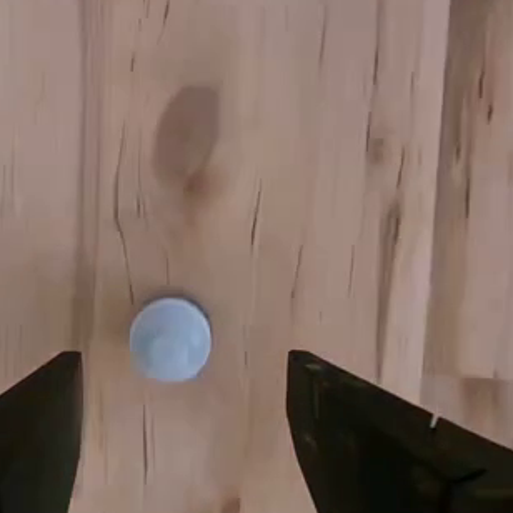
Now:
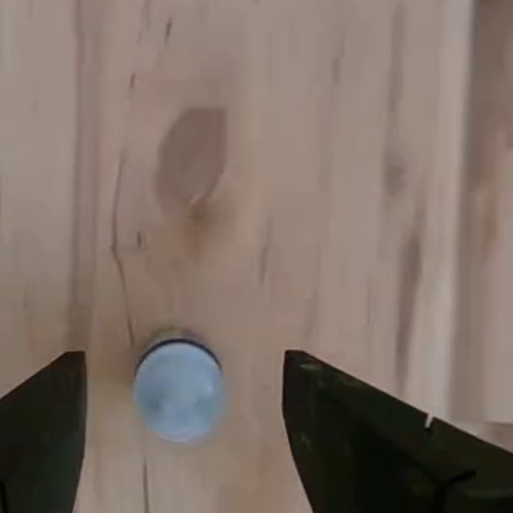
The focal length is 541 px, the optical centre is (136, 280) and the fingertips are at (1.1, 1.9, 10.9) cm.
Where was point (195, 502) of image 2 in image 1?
[191, 450]
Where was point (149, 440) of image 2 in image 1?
[146, 391]
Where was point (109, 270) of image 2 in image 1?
[110, 234]
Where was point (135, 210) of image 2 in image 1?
[135, 181]
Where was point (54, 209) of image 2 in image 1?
[61, 182]
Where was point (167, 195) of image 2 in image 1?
[164, 167]
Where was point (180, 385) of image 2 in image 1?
[174, 340]
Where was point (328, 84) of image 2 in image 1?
[315, 66]
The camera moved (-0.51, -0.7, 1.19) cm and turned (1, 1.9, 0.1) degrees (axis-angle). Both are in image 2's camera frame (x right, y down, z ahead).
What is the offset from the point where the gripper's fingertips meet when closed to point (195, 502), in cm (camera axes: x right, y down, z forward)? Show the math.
Match in image 1: (191, 450)
Lens distortion: small
Corrected for the turn = (191, 450) rotated by (-1, -1.9, -0.1) degrees = (173, 460)
Parallax in y = 460 − 502 = -42 px
Pixels from centre = 460 − 280 = 180 px
Depth = (focal length × move down − pixels from centre × move ahead) ÷ parallax = (541 × (-0.7) − 180 × 1.19) ÷ (-42) = (-378.7 − 214.2) ÷ (-42) = -592.9 ÷ (-42) = 14.1 cm
Right of the camera = (x − centre x) × depth ÷ focal length = (195 − 136) × 14.1 ÷ 541 = 1.5 cm
Down from the camera = (y − centre y) × depth ÷ focal length = (502 − 280) × 14.1 ÷ 541 = 5.8 cm
From the fingertips = (right, down, depth) − fingertips = (1.5, 5.8, 14.1) − (1.1, 1.9, 10.9) = (0.4, 3.9, 3.2) cm
Between the fingers? no
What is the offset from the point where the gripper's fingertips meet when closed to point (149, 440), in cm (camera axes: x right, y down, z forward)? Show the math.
Match in image 1: (146, 391)
Lens distortion: small
Corrected for the turn = (146, 391) rotated by (-1, -1.9, -0.1) degrees = (128, 401)
Parallax in y = 401 − 440 = -39 px
Pixels from centre = 401 − 280 = 121 px
Depth = (focal length × move down − pixels from centre × move ahead) ÷ parallax = (541 × (-0.7) − 121 × 1.19) ÷ (-39) = (-378.7 − 143.99) ÷ (-39) = -522.69 ÷ (-39) = 13.4 cm
Right of the camera = (x − centre x) × depth ÷ focal length = (149 − 136) × 13.4 ÷ 541 = 0.3 cm
Down from the camera = (y − centre y) × depth ÷ focal length = (440 − 280) × 13.4 ÷ 541 = 4.0 cm
From the fingertips = (right, down, depth) − fingertips = (0.3, 4.0, 13.4) − (1.1, 1.9, 10.9) = (-0.8, 2.1, 2.5) cm
Between the fingers? no
